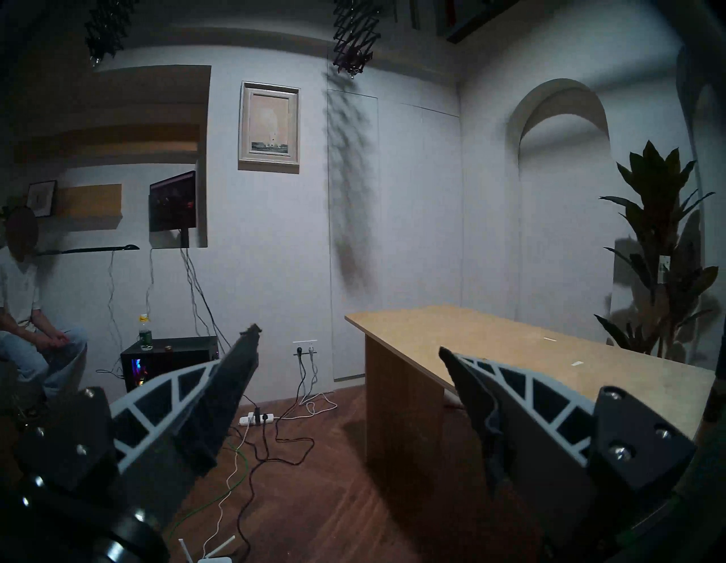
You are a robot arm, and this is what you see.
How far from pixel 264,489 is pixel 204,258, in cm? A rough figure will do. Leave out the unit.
135
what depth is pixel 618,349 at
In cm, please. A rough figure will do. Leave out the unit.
70
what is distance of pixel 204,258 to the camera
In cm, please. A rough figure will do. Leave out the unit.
170
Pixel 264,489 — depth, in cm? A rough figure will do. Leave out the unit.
113
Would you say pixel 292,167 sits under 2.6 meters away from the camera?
yes
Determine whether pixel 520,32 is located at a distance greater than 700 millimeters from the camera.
yes
